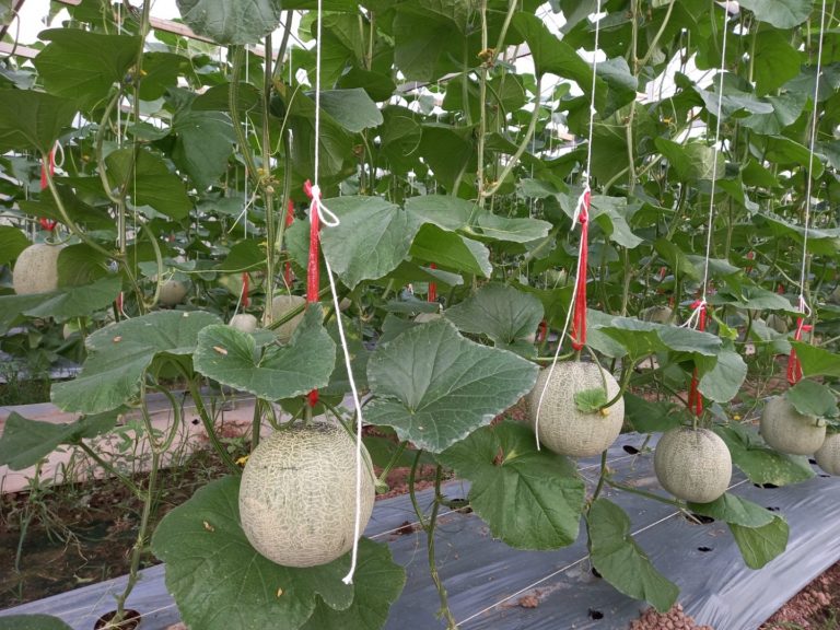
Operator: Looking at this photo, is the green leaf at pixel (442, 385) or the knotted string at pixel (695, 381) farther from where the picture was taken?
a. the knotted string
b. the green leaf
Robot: a
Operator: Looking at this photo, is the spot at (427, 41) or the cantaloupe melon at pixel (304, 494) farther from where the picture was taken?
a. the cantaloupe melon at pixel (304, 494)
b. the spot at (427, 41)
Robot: b
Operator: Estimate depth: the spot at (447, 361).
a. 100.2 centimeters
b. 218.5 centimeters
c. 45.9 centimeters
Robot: a
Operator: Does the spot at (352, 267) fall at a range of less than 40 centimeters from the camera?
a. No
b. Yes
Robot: a
